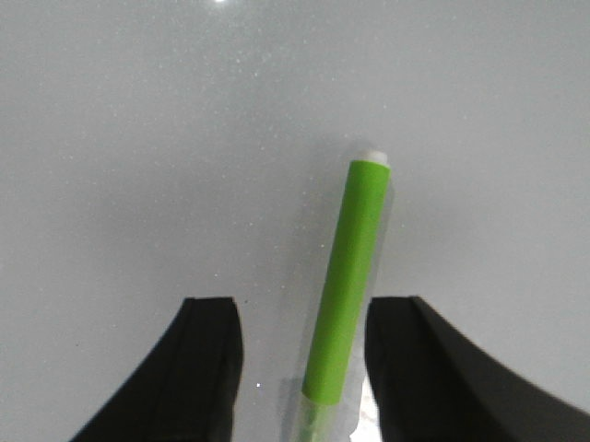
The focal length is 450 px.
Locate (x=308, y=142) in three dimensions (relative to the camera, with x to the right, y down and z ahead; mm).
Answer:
(7, -28, 187)

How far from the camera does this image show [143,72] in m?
0.193

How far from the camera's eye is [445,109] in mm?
184

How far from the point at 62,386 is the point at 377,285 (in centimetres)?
13.5

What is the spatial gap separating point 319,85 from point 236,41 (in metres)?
0.040

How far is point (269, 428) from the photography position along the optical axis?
18.3 cm

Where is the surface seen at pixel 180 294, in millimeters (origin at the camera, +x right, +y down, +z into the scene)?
(-46, 35, 187)

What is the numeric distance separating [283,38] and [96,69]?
0.264ft

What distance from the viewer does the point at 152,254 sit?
0.618ft

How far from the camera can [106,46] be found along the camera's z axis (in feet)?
0.637

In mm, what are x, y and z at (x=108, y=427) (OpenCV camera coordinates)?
(-28, 34, 71)

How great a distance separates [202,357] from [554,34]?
18.4cm

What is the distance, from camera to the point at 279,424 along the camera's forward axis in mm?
183

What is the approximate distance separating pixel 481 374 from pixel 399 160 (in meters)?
0.118

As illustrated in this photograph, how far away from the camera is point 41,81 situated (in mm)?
195

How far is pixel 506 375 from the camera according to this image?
0.255ft

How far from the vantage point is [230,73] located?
190 millimetres

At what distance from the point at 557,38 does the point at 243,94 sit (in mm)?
128
